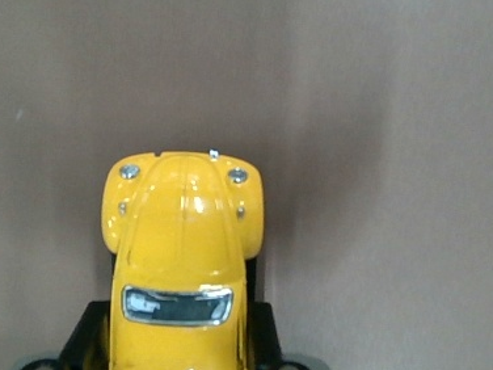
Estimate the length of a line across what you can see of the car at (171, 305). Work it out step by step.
Real size ≈ 3.6 cm
Endpoints: (110, 305), (245, 305)
Size in the image = 245 - 110 = 135 px
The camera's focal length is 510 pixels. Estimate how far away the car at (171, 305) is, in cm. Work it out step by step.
Distance = focal length × real size / size in the image = 510 × 3.6 / 135 = 13.6 cm
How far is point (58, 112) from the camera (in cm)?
16.4
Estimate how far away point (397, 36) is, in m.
0.149
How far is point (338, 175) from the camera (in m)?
0.156
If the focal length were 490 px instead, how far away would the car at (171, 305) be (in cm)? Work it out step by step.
Distance = focal length × real size / size in the image = 490 × 3.6 / 135 = 13.1 cm
